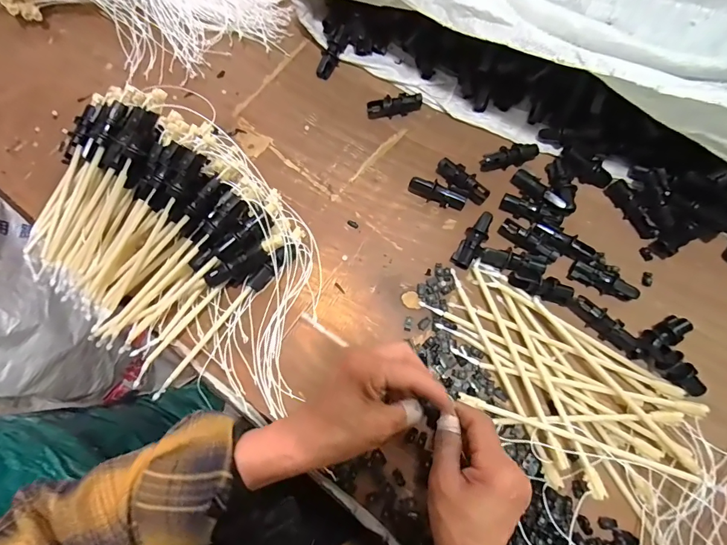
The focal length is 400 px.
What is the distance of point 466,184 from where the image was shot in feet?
1.51

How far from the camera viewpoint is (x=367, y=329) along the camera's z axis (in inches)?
16.86

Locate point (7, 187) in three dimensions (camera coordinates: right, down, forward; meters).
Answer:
(-0.433, -0.104, 0.490)

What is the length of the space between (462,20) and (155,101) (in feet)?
0.99

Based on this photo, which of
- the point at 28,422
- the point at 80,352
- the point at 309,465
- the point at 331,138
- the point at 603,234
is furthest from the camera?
the point at 80,352

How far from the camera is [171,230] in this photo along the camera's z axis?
41.2 centimetres

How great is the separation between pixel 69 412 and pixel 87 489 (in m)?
0.56

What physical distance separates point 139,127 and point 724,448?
62.6 centimetres

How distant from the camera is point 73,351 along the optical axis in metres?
0.67

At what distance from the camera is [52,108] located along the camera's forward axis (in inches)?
20.61

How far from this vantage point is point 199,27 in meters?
0.54

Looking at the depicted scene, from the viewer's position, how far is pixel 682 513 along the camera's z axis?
1.157ft

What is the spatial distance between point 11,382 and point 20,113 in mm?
393

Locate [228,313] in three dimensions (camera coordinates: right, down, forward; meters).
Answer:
(-0.142, 0.043, 0.425)

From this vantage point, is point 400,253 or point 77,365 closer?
point 400,253

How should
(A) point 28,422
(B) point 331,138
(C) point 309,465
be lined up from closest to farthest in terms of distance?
1. (C) point 309,465
2. (B) point 331,138
3. (A) point 28,422

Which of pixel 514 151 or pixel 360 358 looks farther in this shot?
pixel 514 151

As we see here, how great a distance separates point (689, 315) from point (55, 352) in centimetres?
85.9

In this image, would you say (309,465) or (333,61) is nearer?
(309,465)

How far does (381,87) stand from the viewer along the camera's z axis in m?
0.52

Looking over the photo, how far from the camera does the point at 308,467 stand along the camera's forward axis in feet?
0.90

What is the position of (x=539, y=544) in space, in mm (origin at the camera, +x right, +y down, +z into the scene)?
(152, 235, 348)

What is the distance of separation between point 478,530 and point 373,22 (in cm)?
53.4
